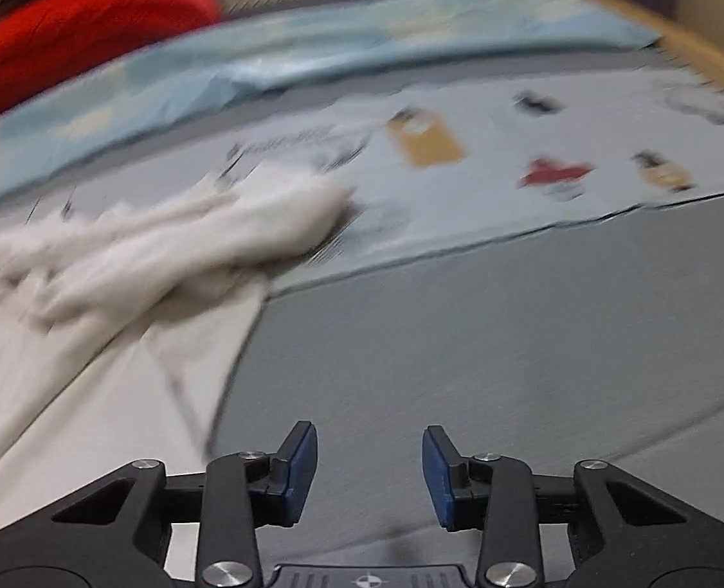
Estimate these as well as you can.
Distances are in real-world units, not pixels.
Distance (pixel column 716, row 350, pixel column 443, row 358) = 20.6 centimetres
true distance pixel column 618, row 78 to pixel column 242, row 491 = 75.2 centimetres
deeper object, pixel column 717, row 27 vs pixel column 716, row 350 = Pixel column 717, row 27
